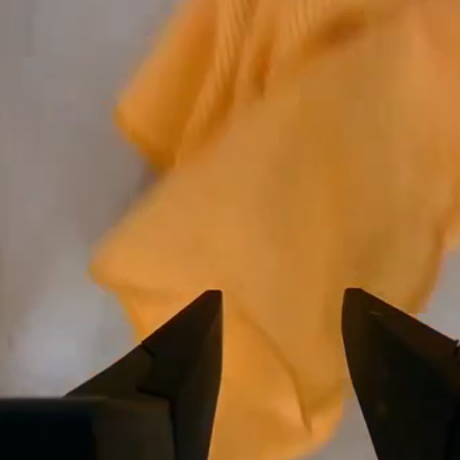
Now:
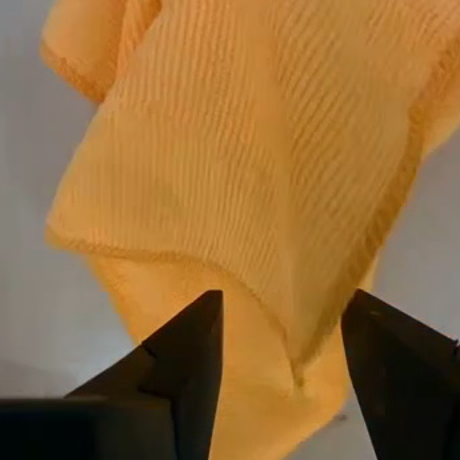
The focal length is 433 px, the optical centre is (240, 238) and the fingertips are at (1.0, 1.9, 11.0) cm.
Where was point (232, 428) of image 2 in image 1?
[235, 438]
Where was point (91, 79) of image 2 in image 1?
[157, 146]
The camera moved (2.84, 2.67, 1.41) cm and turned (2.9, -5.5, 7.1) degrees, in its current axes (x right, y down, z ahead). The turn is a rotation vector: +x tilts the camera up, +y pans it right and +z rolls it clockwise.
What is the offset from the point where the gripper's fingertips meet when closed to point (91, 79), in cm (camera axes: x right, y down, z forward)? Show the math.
Same point in image 1: (157, 146)
Lens distortion: small
Without the rotation = (157, 146) rotated by (-2.9, 5.5, -7.1) degrees = (191, 178)
Disparity in x = 191 - 91 = 100 px
Pixels from centre = 191 - 240 = -49 px
Depth = (focal length · move right - pixels from centre · move ahead) / disparity = (433 · 2.84 - (-49) · 1.41) / 100 = (1229.72 - (-69.09)) / 100 = 1298.81 / 100 = 13.0 cm
Right of the camera = (x - centre x) · depth / focal length = (91 - 240) · 13.0 / 433 = -4.5 cm
Down from the camera = (y - centre y) · depth / focal length = (79 - 238) · 13.0 / 433 = -4.8 cm
Offset = (right, down, depth) - fingertips = (-4.5, -4.8, 13.0) - (1.0, 1.9, 11.0) = (-5.5, -6.7, 2.0) cm
Would the fingertips close on that exact spot? no
